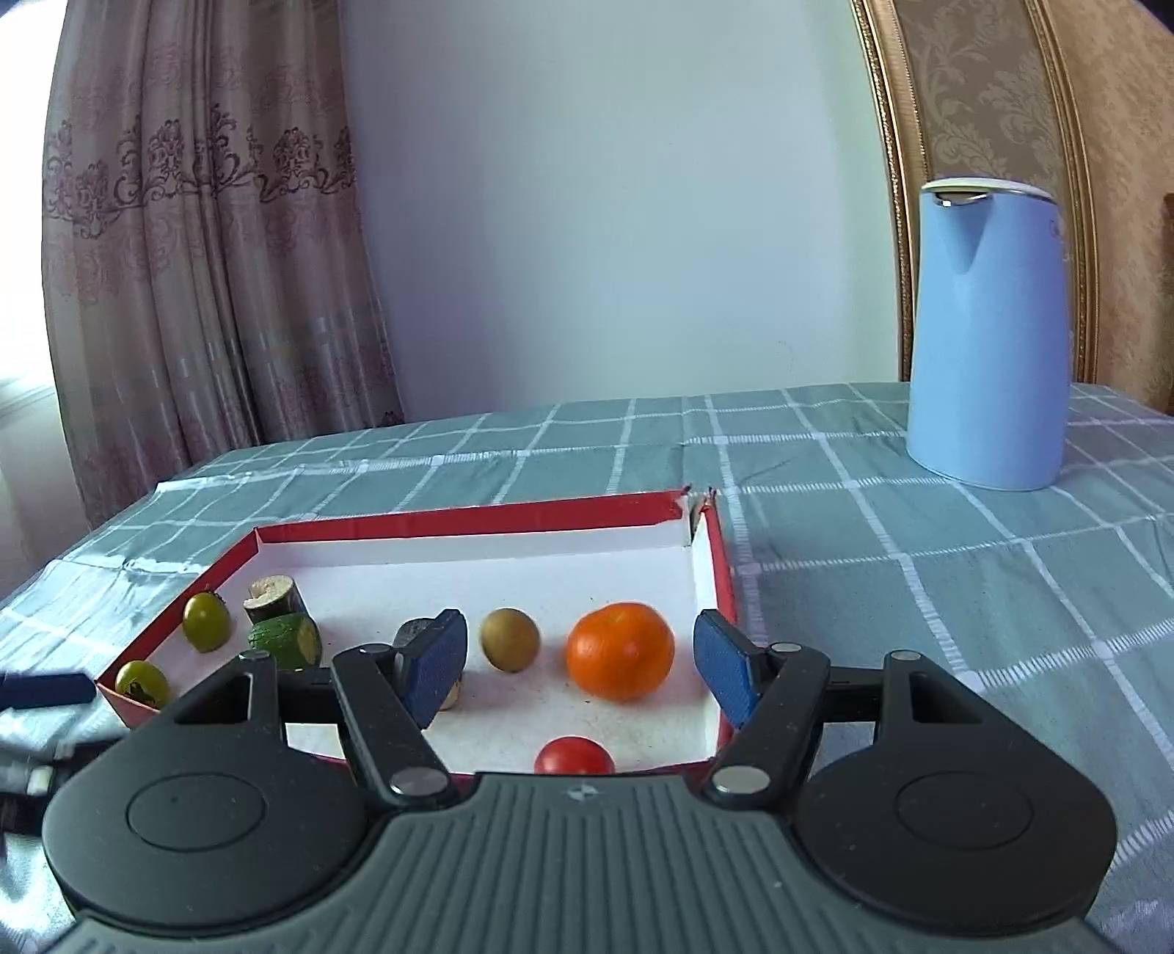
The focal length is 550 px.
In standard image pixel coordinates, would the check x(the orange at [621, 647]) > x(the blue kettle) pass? No
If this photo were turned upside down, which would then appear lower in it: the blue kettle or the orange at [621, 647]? The blue kettle
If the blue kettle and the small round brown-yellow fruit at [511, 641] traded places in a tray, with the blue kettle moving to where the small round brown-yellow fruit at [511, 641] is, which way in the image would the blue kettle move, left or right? Left
